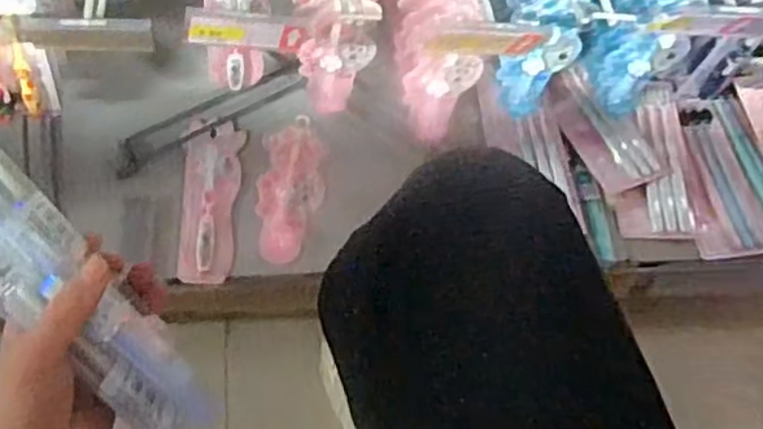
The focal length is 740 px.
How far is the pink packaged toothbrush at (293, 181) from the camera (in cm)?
87.2
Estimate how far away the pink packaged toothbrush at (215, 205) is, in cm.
86.5
